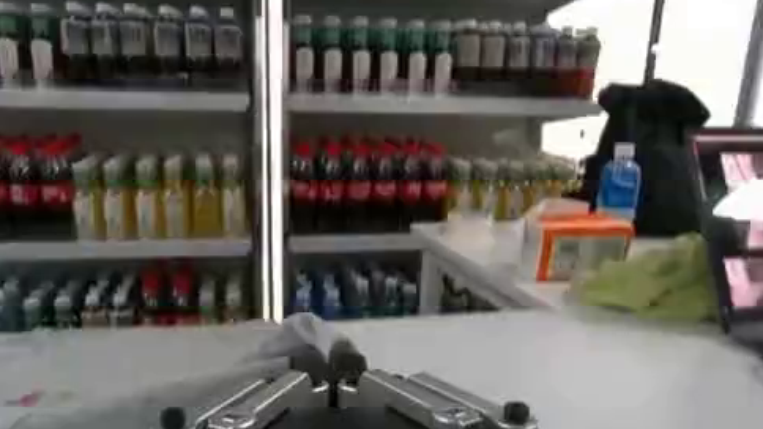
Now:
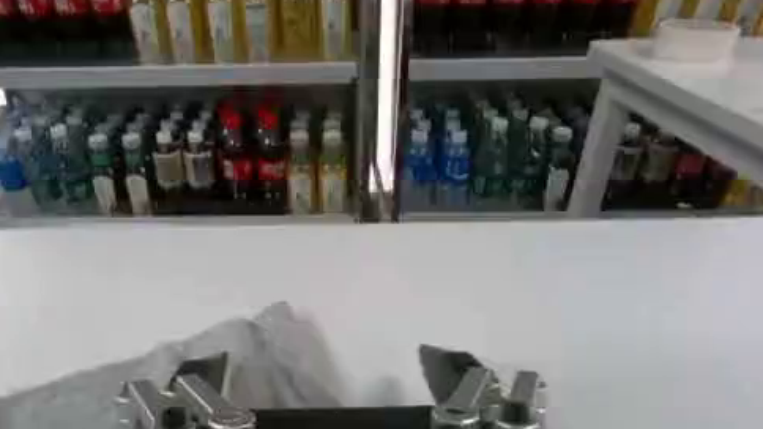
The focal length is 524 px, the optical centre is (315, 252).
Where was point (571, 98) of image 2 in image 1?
[414, 265]
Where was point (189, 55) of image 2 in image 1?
[119, 234]
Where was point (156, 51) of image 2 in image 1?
[92, 231]
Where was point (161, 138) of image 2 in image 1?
[89, 299]
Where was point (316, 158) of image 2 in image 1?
[221, 313]
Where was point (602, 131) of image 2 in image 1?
[428, 285]
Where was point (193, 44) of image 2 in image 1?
[122, 226]
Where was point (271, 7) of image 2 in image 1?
[186, 200]
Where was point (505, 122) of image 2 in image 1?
[366, 281]
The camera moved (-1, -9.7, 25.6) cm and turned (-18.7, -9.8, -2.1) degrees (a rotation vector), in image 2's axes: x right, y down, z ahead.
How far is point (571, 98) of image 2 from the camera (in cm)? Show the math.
Same point in image 1: (414, 265)
Lens distortion: small
Without the rotation = (414, 265) rotated by (18.7, 9.8, 2.1) degrees = (522, 91)
Disparity in x = 522 - 571 = -49 px
Pixels from centre = 522 - 315 = 207 px
Depth = (focal length * move right - pixels from centre * move ahead) / disparity = (524 * (-1) - 207 * 25.6) / (-49) = (-524 - 5299.2) / (-49) = -5823.2 / (-49) = 118.8 cm
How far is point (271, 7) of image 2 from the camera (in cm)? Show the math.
Same point in image 1: (186, 200)
Lens distortion: small
Without the rotation = (186, 200) rotated by (18.7, 9.8, 2.1) degrees = (277, 15)
Disparity in y = 15 - 7 = 8 px, too small to triangulate
Depth by eye: about 97.8 cm
